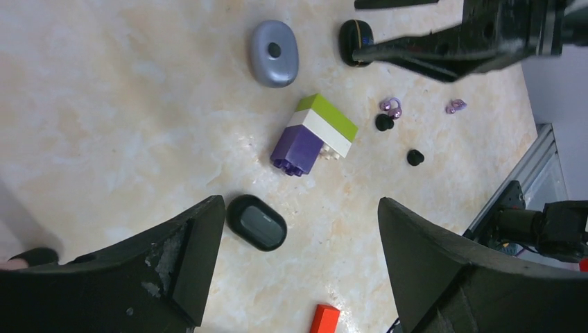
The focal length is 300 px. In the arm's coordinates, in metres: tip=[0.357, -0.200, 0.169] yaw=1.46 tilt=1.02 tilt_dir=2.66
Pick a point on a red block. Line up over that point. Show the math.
Red block: pixel (325, 319)
Spot straight below the gripper: (215, 193)
Gap right in the picture ≈ 0.125 m
Gap up in the picture ≈ -0.143 m
Picture right, in the arm's axes = (cos(yaw), sin(yaw)) = (cos(1.46), sin(1.46)) = (0.111, 0.994)
Picture up, in the arm's axes = (-sin(yaw), cos(yaw)) = (-0.994, 0.111)
Move = gap right × picture right + gap up × picture up = 0.125 × (0.111, 0.994) + (-0.143) × (-0.994, 0.111) = (0.156, 0.108) m
Goal = tip + move = (0.357, -0.200) + (0.156, 0.108) = (0.513, -0.092) m
Distance to move = √(0.156² + 0.108²) = 0.190 m
Already lined up (within 0.02 m)? 0.190 ≥ 0.02, so no
